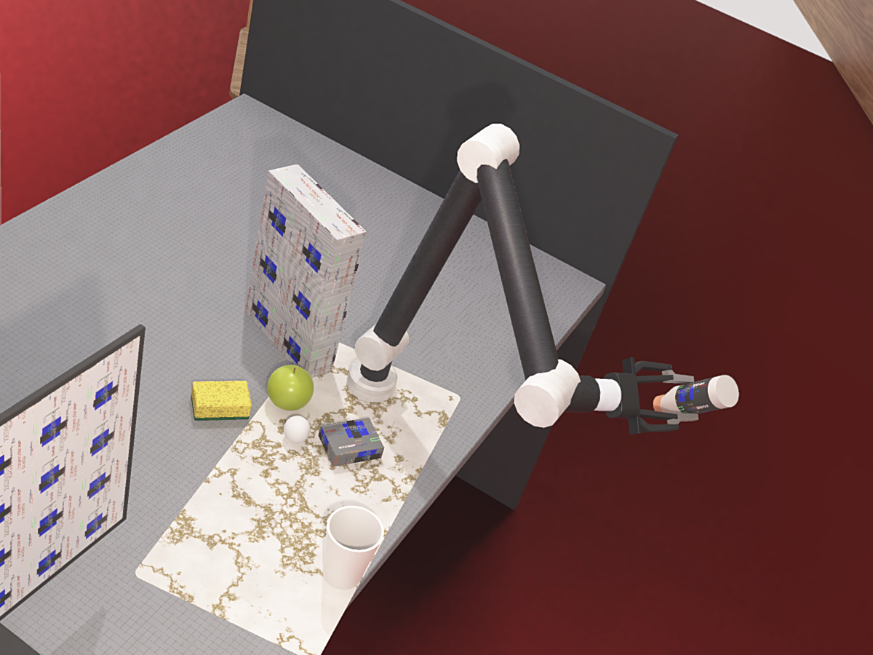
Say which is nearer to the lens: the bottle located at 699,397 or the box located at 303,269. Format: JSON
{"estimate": "bottle"}
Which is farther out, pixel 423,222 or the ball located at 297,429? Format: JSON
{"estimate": "pixel 423,222"}
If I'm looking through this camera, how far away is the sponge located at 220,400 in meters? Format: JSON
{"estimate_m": 1.84}
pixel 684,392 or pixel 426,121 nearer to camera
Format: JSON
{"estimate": "pixel 684,392"}
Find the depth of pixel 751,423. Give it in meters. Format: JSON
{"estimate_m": 3.33}
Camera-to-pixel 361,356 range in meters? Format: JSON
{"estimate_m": 1.92}
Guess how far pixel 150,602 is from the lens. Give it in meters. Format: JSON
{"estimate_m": 1.57}
